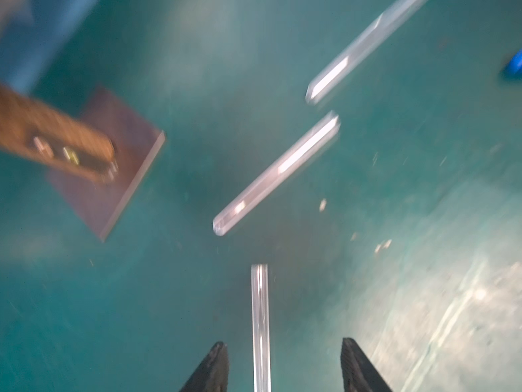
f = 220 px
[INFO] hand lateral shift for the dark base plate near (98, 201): 21.9 cm left
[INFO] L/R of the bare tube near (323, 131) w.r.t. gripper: Right
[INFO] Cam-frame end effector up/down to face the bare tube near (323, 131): Up
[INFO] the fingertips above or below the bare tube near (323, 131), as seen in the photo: Below
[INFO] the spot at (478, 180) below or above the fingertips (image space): Above
